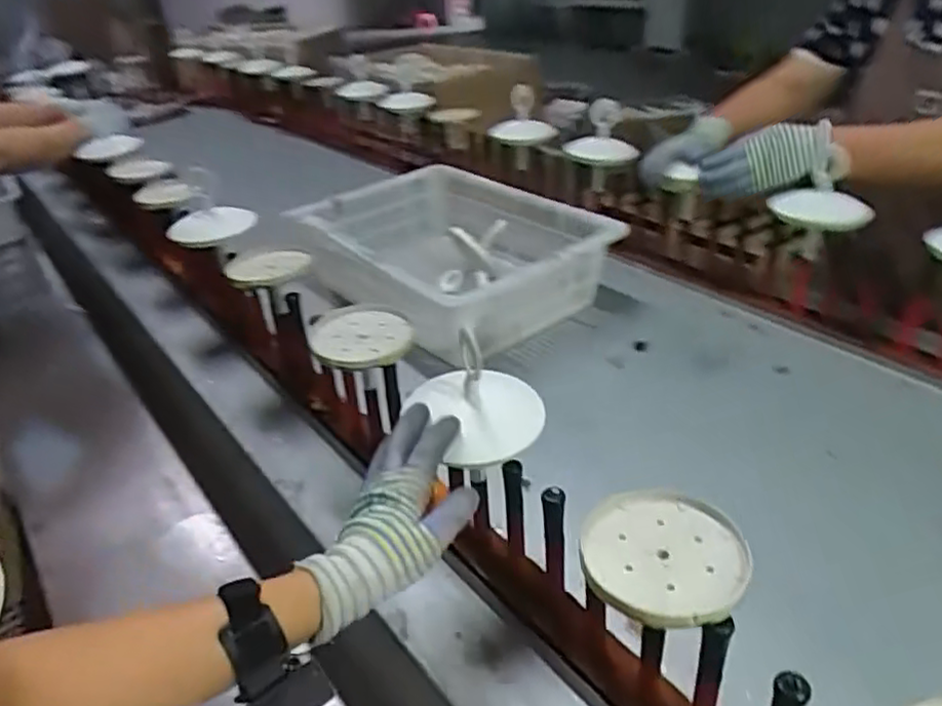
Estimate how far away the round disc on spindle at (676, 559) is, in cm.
48.0
